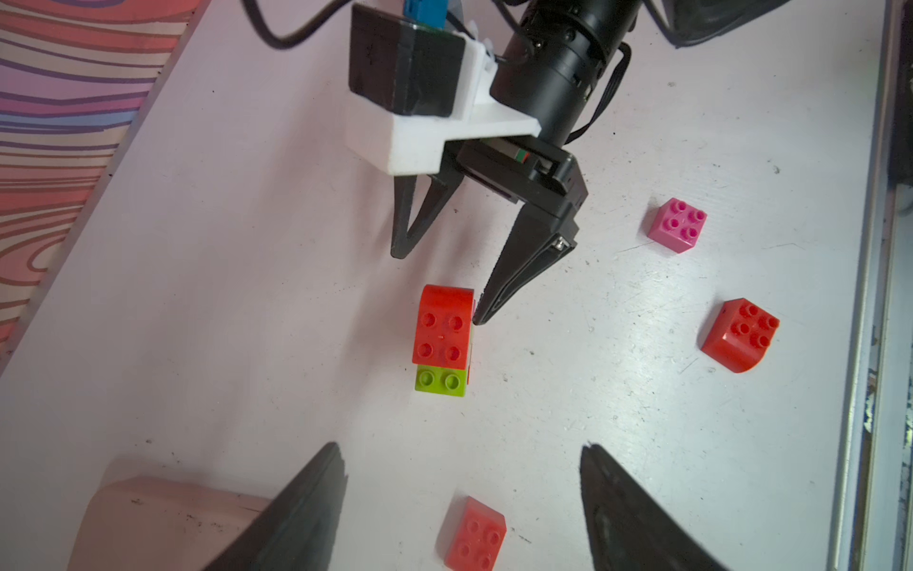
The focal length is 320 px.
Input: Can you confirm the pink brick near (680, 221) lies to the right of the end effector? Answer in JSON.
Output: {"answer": true}
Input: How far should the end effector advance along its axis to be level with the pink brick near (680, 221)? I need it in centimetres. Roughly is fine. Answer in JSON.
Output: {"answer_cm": 20}
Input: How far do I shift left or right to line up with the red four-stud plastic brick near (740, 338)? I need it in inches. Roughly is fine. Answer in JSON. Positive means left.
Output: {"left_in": -9}
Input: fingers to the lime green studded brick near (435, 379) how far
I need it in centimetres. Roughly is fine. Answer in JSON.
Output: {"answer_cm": 10}
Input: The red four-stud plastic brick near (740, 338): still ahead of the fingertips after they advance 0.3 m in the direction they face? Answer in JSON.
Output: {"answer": false}
